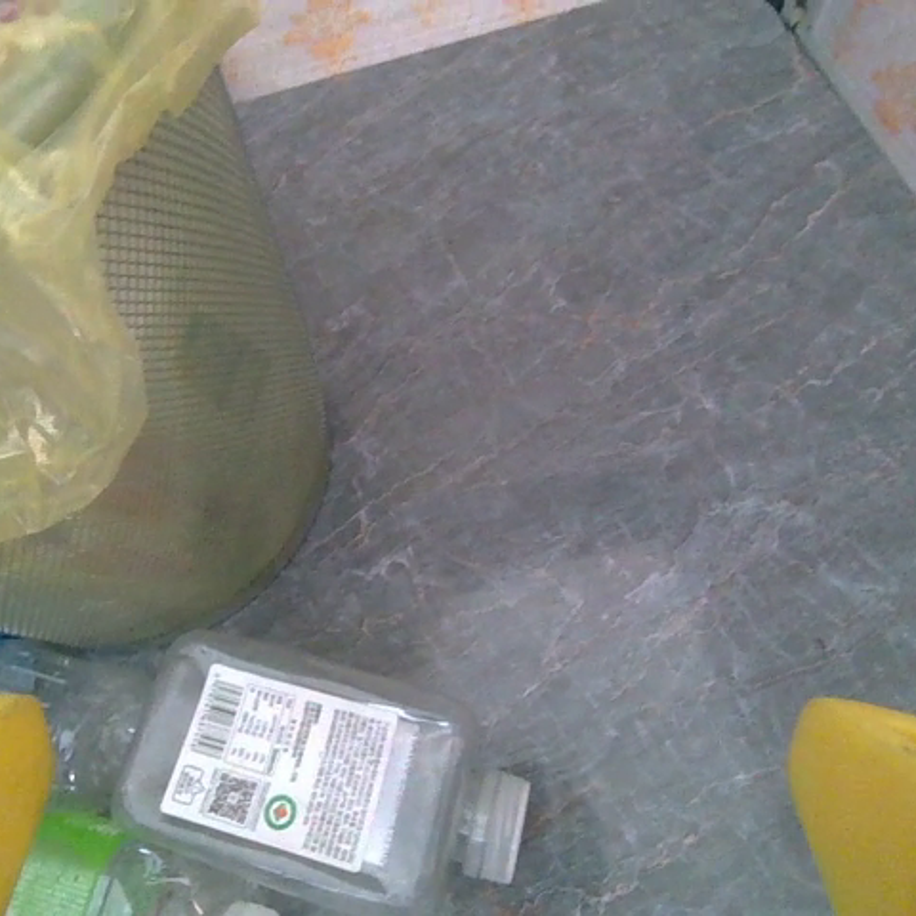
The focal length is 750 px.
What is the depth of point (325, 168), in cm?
50.5
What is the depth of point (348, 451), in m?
0.413
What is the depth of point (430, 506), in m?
0.393
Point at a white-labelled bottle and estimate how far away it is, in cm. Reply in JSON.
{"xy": [310, 777], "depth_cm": 29.6}
